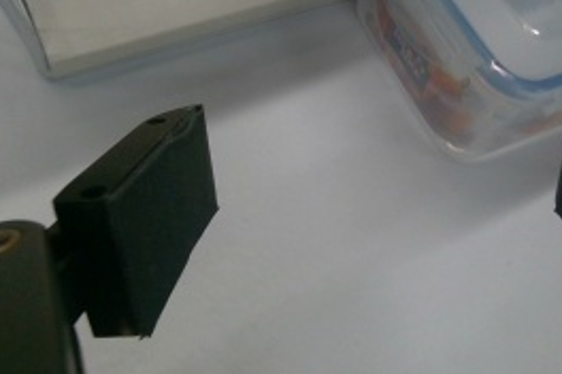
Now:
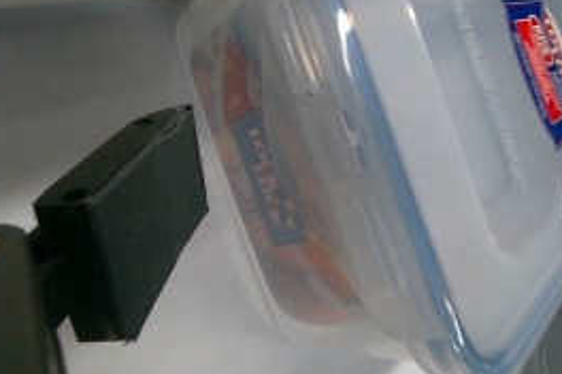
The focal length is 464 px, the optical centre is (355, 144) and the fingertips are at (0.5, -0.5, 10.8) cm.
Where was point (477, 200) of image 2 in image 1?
[514, 13]
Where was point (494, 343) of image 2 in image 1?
[536, 76]
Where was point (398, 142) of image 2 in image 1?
out of view
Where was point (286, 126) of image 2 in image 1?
[404, 18]
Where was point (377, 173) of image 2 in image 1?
[439, 7]
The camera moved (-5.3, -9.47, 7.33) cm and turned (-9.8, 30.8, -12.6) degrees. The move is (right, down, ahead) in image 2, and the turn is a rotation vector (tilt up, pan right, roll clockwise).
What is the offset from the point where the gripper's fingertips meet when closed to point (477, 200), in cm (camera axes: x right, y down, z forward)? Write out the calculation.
Same point in image 1: (514, 13)
Lens distortion: small
With the camera's turn undone = (514, 13) rotated by (9.8, -30.8, 12.6) degrees = (295, -58)
Parallax in y = -58 - 200 = -258 px
Pixels from centre = -58 - 144 = -202 px
Depth = (focal length · move down - pixels from centre · move ahead) / parallax = (464 · (-9.47) - (-202) · 7.33) / (-258) = (-4394.08 - (-1480.66)) / (-258) = -2913.42 / (-258) = 11.3 cm
Right of the camera = (x - centre x) · depth / focal length = (477 - 355) · 11.3 / 464 = 3.0 cm
Down from the camera = (y - centre y) · depth / focal length = (200 - 144) · 11.3 / 464 = 1.4 cm
From the fingertips = (right, down, depth) - fingertips = (3.0, 1.4, 11.3) - (0.5, -0.5, 10.8) = (2.5, 1.9, 0.5) cm
Would closing now pinch that exact spot? no
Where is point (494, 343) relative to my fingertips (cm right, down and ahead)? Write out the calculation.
Same point in image 1: (536, 76)
Lens distortion: small
With the camera's turn undone = (536, 76) rotated by (9.8, -30.8, 12.6) degrees = (299, 11)
Parallax in y = 11 - 343 = -332 px
Pixels from centre = 11 - 144 = -133 px
Depth = (focal length · move down - pixels from centre · move ahead) / parallax = (464 · (-9.47) - (-133) · 7.33) / (-332) = (-4394.08 - (-974.89)) / (-332) = -3419.19 / (-332) = 10.3 cm
Right of the camera = (x - centre x) · depth / focal length = (494 - 355) · 10.3 / 464 = 3.1 cm
Down from the camera = (y - centre y) · depth / focal length = (343 - 144) · 10.3 / 464 = 4.4 cm
From the fingertips = (right, down, depth) - fingertips = (3.1, 4.4, 10.3) - (0.5, -0.5, 10.8) = (2.6, 4.9, -0.5) cm
Would closing now pinch that exact spot? no
